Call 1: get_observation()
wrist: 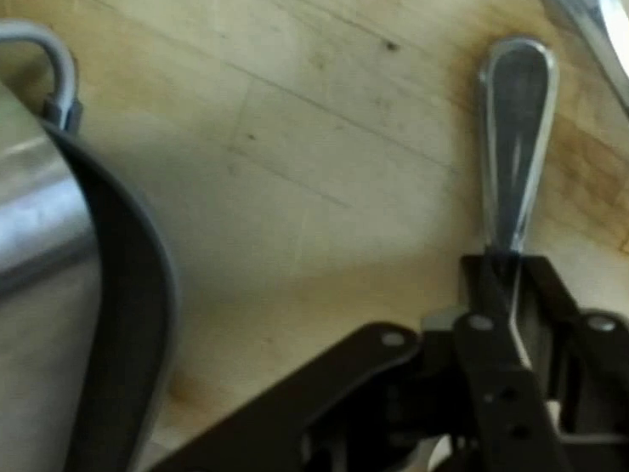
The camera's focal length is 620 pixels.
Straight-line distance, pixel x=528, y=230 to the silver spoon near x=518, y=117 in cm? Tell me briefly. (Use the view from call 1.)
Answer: Close to 3.2 centimeters.
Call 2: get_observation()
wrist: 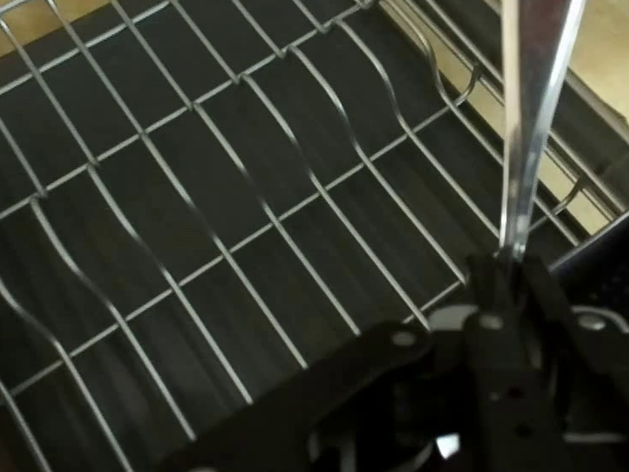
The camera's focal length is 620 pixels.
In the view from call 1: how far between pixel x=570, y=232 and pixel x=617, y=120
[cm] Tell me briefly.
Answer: Around 3.1 centimeters, point to point.
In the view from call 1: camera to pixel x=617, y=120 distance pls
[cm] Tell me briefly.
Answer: About 14.6 centimeters.
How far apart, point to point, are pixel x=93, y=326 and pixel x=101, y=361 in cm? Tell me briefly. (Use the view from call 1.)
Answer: Around 1.7 centimeters, point to point.
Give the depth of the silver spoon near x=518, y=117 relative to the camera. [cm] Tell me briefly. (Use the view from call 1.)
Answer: 15.0 centimeters.
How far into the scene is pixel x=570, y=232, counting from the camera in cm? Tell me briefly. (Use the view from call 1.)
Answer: Pixel x=570, y=232 sits about 16.0 centimeters away.
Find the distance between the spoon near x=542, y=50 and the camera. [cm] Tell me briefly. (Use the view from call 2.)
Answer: Approximately 13.0 centimeters.
